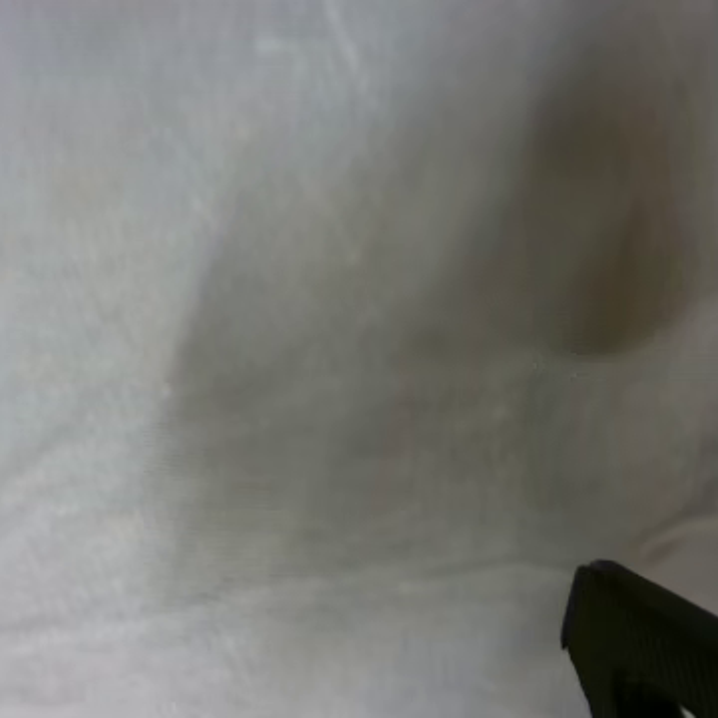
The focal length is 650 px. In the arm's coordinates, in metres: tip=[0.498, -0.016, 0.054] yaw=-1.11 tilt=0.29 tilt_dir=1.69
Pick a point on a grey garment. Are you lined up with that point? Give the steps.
Grey garment: at (286, 318)
Where the gripper would land: (335, 429)
Offset right in the picture ≈ -0.012 m
Offset up in the picture ≈ 0.025 m
Picture right, in the arm's axes = (cos(yaw), sin(yaw)) = (cos(-1.11), sin(-1.11)) = (0.445, -0.896)
Picture up, in the arm's axes = (-sin(yaw), cos(yaw)) = (0.896, 0.445)
Move = offset right × picture right + offset up × picture up = -0.012 × (0.445, -0.896) + 0.025 × (0.896, 0.445) = (0.017, 0.022) m
Goal = tip + move = (0.498, -0.016) + (0.017, 0.022) = (0.515, 0.006) m
Distance to move = √(0.017² + 0.022²) = 0.028 m
Lined up (within 0.02 m)? 0.028 ≥ 0.02, so no
